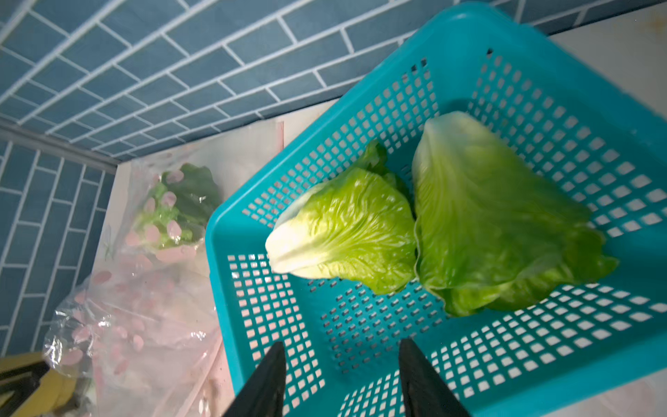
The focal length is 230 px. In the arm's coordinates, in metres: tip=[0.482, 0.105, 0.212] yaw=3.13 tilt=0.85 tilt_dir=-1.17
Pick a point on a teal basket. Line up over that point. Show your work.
Teal basket: at (223, 306)
Where the gripper would land: (408, 314)
Gap right in the image ≈ -0.175 m
Gap up in the image ≈ 0.006 m
Image right, in the arm's axes = (cos(yaw), sin(yaw)) = (cos(3.13), sin(3.13)) = (-1.000, 0.012)
Image up, in the arm's axes = (-sin(yaw), cos(yaw)) = (-0.012, -1.000)
Move = gap right * image right + gap up * image up = -0.175 * (-1.000, 0.012) + 0.006 * (-0.012, -1.000) = (0.175, -0.008) m
New position = tip + move = (0.482, 0.105) + (0.175, -0.008) = (0.657, 0.097) m
Distance to move = sqrt(0.175^2 + (-0.008)^2) = 0.175 m
Already lined up (within 0.02 m)? 0.175 >= 0.02, so no
